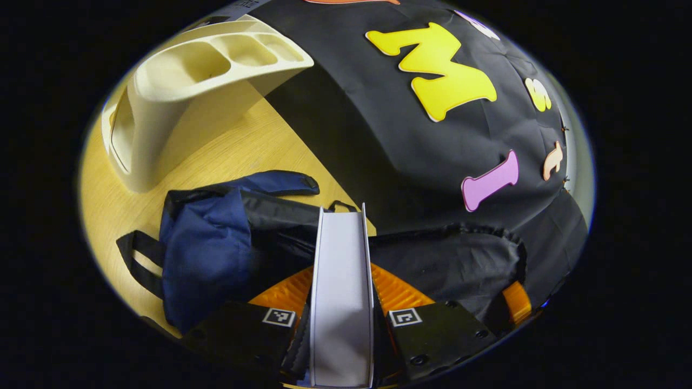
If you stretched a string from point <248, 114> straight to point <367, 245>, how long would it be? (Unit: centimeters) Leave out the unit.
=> 37.2
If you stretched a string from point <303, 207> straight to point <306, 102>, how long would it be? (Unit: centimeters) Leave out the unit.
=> 32.1
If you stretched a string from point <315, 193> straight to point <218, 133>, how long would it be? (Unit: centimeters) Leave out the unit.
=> 26.1
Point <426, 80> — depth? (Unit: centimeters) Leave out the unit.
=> 29.7
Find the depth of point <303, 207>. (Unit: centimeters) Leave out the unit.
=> 21.1
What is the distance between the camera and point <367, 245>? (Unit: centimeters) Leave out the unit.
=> 12.4
